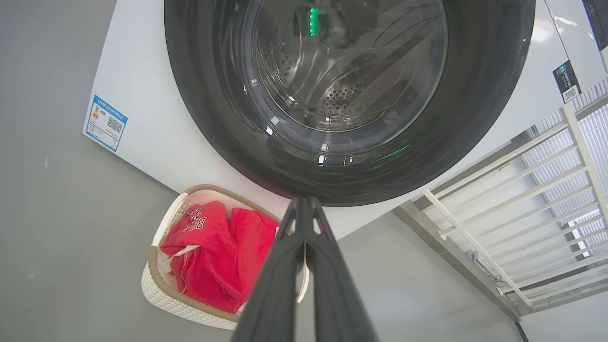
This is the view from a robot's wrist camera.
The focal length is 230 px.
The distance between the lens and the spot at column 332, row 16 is 34.9 centimetres.
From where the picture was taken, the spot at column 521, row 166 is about 138.1 centimetres away.
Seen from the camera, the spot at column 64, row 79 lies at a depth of 47.7 centimetres.
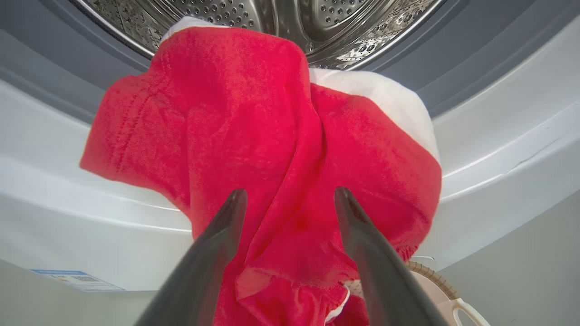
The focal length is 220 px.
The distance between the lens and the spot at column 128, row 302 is 35.1 centimetres.
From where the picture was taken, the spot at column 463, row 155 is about 16.7 centimetres away.
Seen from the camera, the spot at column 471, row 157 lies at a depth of 16.5 centimetres.
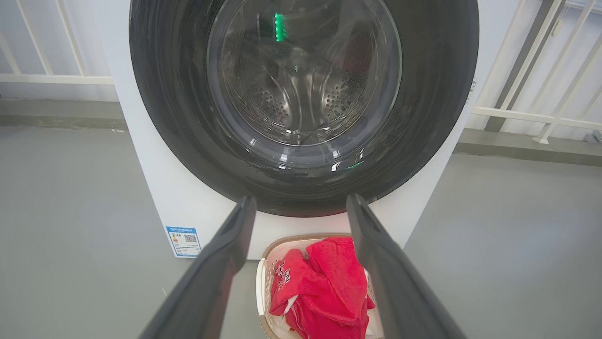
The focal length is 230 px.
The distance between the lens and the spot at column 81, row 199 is 67.0 centimetres.
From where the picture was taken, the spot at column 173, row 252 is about 59.3 centimetres away.
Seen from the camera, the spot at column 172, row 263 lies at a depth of 57.1 centimetres.
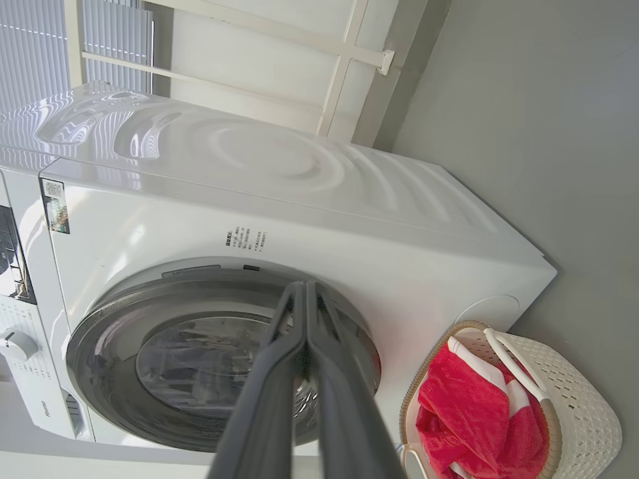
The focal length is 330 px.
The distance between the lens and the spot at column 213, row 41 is 116.0 centimetres.
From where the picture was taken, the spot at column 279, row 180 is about 49.6 centimetres away.
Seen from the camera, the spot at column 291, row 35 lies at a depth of 114.0 centimetres.
